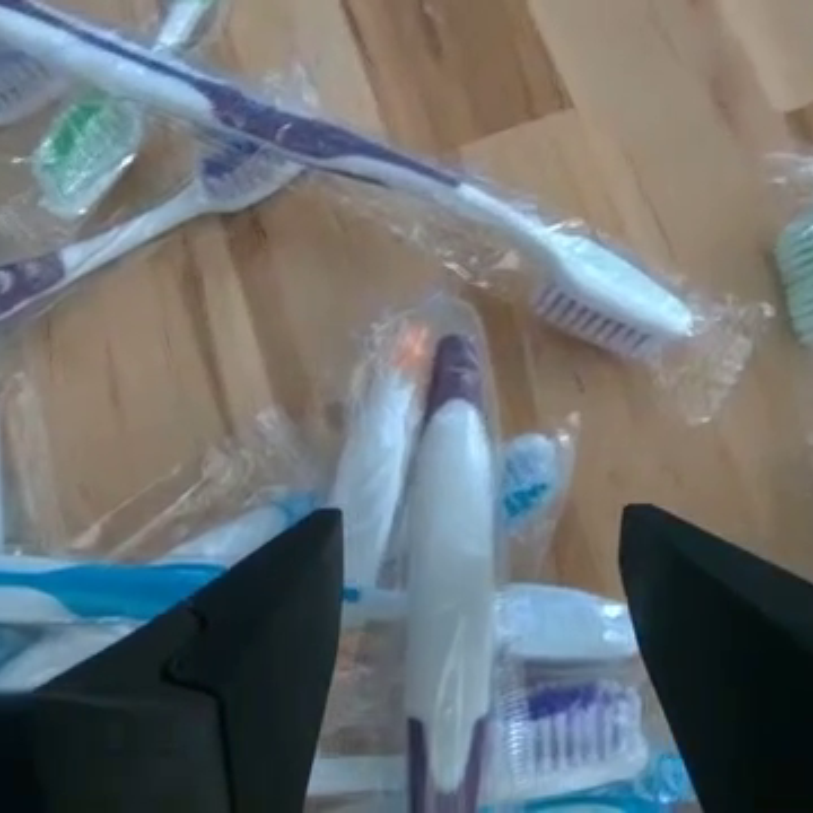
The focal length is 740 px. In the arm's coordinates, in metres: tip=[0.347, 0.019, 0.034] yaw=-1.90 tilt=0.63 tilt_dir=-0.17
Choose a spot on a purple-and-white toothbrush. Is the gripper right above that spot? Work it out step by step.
Purple-and-white toothbrush: at (446, 531)
Going straight down, the gripper lands at: (500, 540)
Gap right in the image ≈ -0.009 m
Gap up in the image ≈ 0.001 m
Image right, in the arm's axes = (cos(yaw), sin(yaw)) = (cos(-1.90), sin(-1.90)) = (-0.323, -0.946)
Image up, in the arm's axes = (-sin(yaw), cos(yaw)) = (0.946, -0.323)
Move = gap right * image right + gap up * image up = -0.009 * (-0.323, -0.946) + 0.001 * (0.946, -0.323) = (0.004, 0.008) m
Target = tip + move = (0.347, 0.019) + (0.004, 0.008) = (0.351, 0.027) m
Length of the move = sqrt(0.004^2 + 0.008^2) = 0.009 m
Lined up (within 0.02 m)? 0.009 < 0.02, so yes
